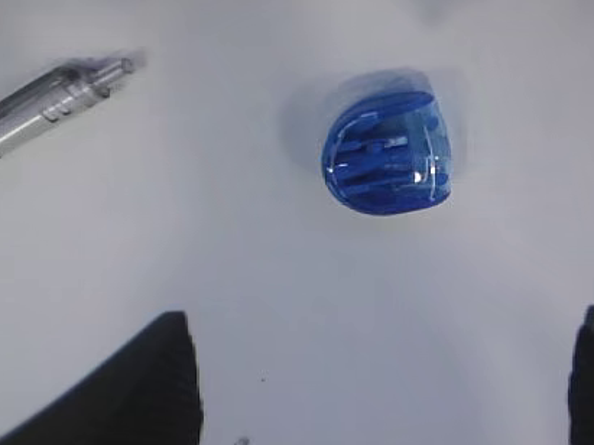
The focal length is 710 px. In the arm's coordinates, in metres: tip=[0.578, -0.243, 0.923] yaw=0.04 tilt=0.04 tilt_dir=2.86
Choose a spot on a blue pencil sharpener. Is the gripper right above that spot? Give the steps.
Blue pencil sharpener: pixel (388, 158)
Going straight down, the gripper lands at: (388, 123)
Gap right in the image: about 0.000 m
Gap up in the image: about -0.010 m
Image right, in the arm's axes = (cos(yaw), sin(yaw)) = (cos(0.04), sin(0.04)) = (0.999, 0.040)
Image up, in the arm's axes = (-sin(yaw), cos(yaw)) = (-0.040, 0.999)
Move = gap right * image right + gap up * image up = 0.000 * (0.999, 0.040) + (-0.010) * (-0.040, 0.999) = (0.000, -0.010) m
Target = tip + move = (0.578, -0.243) + (0.000, -0.010) = (0.578, -0.253) m
Distance to move = sqrt(0.000^2 + (-0.010)^2) = 0.010 m
Lined up (within 0.02 m)? 0.010 < 0.02, so yes
